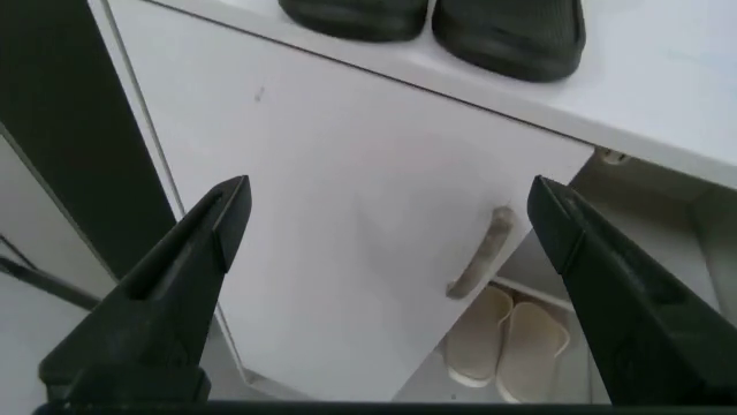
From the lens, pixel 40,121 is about 42.9 centimeters away.
